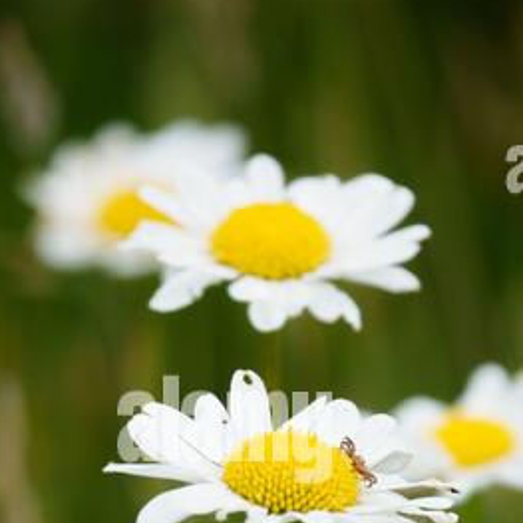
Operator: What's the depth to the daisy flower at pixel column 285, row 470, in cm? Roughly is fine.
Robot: 37 cm.
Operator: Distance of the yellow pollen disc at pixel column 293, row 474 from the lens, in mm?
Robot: 373 mm.
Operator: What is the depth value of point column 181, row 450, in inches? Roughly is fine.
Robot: 15 in.
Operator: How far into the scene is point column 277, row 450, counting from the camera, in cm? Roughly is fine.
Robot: 38 cm.
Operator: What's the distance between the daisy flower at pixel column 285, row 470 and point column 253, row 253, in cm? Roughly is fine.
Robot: 8 cm.
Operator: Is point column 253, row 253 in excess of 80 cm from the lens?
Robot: No.
